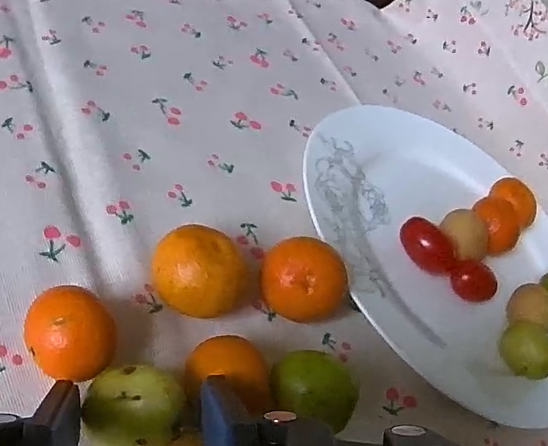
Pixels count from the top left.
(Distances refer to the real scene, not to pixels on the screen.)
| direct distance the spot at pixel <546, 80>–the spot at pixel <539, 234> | 12.9 centimetres |
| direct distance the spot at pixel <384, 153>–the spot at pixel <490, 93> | 16.8 centimetres |
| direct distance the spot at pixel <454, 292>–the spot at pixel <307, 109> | 13.4 centimetres |
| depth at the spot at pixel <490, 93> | 44.3 centimetres |
